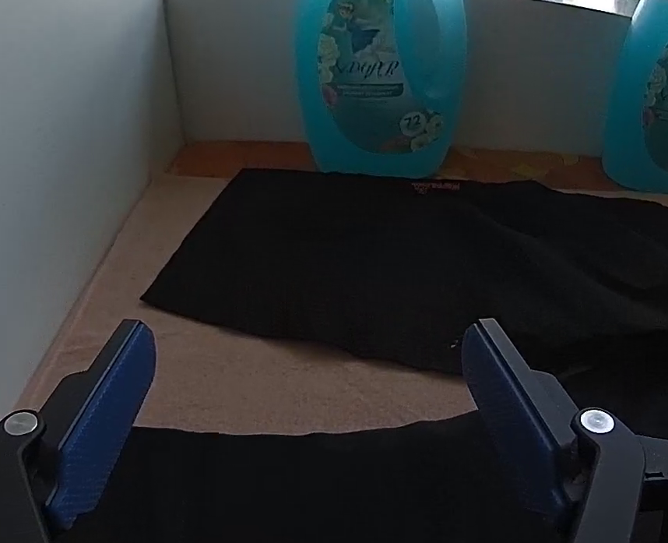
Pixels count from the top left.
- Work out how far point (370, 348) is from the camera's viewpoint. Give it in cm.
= 31.1
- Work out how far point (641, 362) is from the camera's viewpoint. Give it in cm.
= 27.5
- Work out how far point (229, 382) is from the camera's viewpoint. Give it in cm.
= 29.3
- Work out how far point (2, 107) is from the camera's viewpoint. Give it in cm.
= 22.8
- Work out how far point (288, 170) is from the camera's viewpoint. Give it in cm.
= 48.4
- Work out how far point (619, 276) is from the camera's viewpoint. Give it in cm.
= 33.7
